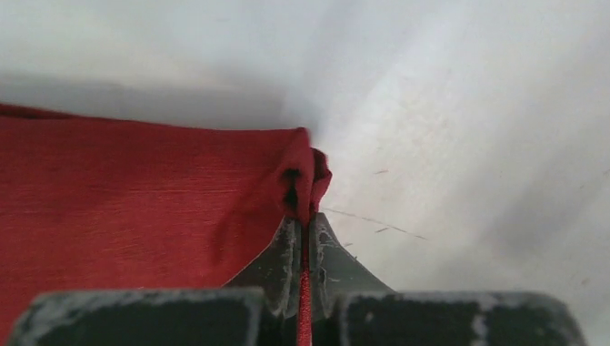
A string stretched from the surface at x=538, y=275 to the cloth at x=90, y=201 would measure 10.5 inches.
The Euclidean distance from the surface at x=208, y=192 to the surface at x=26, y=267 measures 3.2 inches.
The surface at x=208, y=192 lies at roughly 6.2 inches from the camera.
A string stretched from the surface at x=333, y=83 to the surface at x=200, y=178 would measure 2.5 inches.
